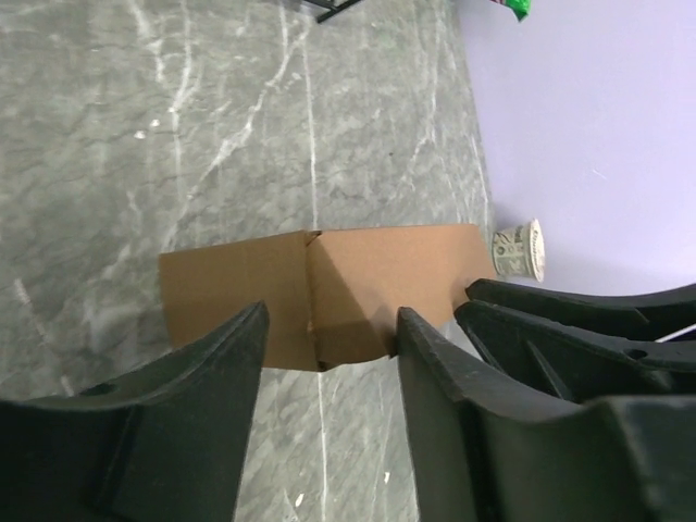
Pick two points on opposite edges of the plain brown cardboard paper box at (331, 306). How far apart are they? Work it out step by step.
True size: about 4.6 cm
Edge pixels: (319, 232), (341, 363)
Apparent size = sqrt((341 - 319)^2 + (363 - 232)^2) = 133 px
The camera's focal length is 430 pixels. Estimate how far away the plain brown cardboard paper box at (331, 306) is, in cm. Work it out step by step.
Depth = focal length * true size / apparent size = 430 * 4.6 / 133 = 14.9 cm
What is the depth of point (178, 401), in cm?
7.2
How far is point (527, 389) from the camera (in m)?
0.08
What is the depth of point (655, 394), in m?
0.17
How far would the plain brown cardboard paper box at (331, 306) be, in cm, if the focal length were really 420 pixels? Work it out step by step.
Depth = focal length * true size / apparent size = 420 * 4.6 / 133 = 14.5 cm
